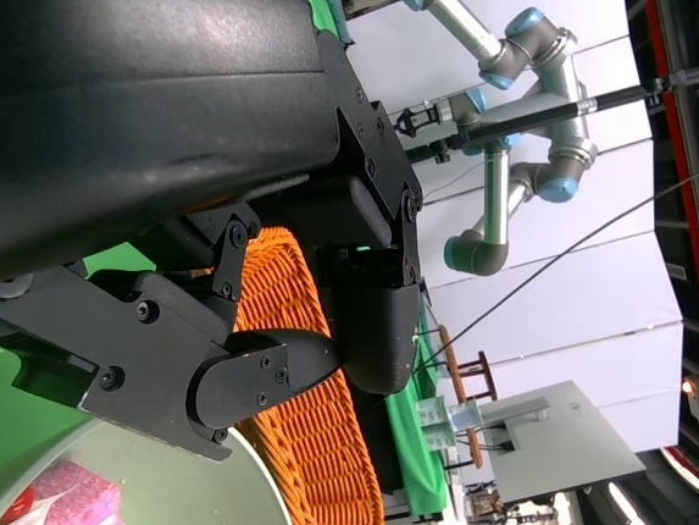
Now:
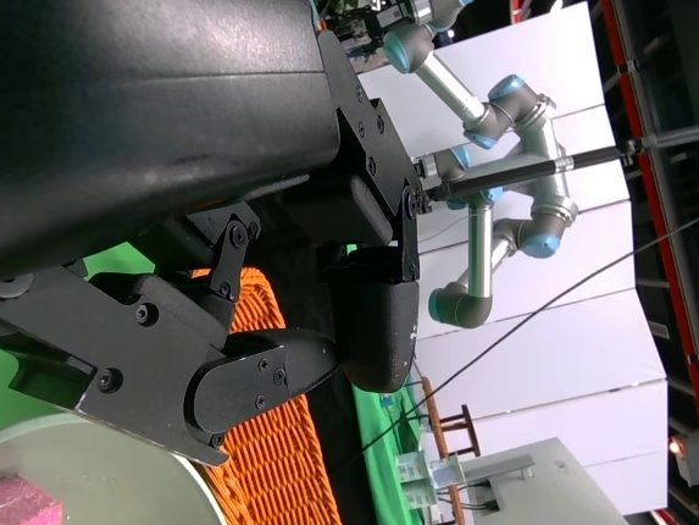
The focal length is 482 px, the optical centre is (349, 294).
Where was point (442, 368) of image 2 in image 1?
[459, 316]
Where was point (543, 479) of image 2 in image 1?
[557, 420]
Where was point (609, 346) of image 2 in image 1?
[625, 289]
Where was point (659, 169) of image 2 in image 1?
[684, 105]
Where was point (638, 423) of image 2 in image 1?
[652, 364]
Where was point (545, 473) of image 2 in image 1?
[560, 414]
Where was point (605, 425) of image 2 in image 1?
[619, 367]
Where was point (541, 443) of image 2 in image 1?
[555, 386]
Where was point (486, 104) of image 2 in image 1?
[502, 41]
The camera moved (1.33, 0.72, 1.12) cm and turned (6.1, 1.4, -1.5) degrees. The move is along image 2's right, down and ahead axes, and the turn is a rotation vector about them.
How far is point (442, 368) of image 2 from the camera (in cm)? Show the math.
In image 1: (459, 316)
Lens distortion: small
With the camera's turn undone = (459, 316) rotated by (-6.1, -1.4, 1.5) degrees = (447, 370)
Parallax in x = 447 - 442 = 5 px, too small to triangulate
Estimated depth ~ 202.6 cm
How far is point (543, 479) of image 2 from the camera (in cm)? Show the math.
In image 1: (557, 420)
Lens distortion: small
With the camera's turn undone = (557, 420) rotated by (-6.1, -1.4, 1.5) degrees = (546, 480)
Parallax in x = 546 - 543 = 3 px, too small to triangulate
Estimated depth ~ 136.6 cm
